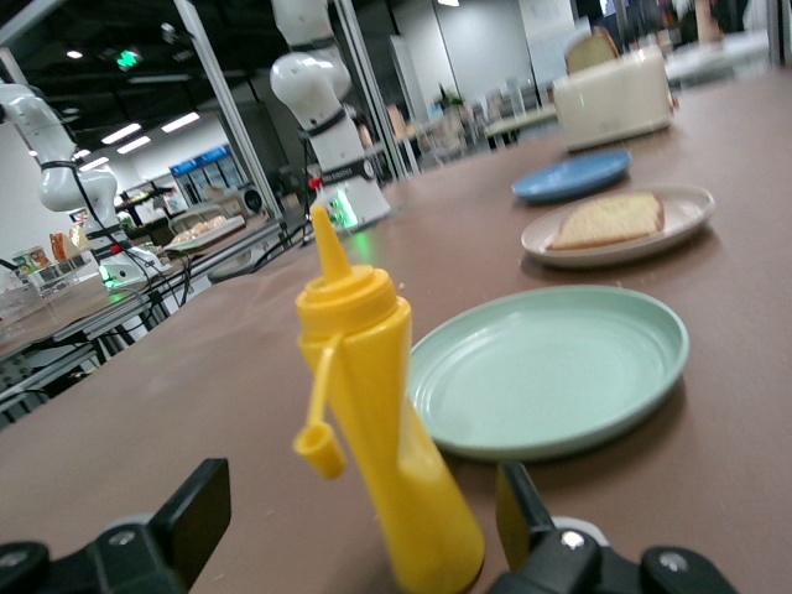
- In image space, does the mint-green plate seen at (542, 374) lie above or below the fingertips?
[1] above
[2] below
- 1
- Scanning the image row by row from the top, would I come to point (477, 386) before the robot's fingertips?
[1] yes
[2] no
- 1
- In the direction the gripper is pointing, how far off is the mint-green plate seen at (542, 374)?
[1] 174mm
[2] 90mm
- 1
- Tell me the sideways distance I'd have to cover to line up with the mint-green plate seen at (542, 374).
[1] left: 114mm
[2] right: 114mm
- 2
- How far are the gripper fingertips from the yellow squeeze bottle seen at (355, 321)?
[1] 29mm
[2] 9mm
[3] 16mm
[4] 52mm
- 4
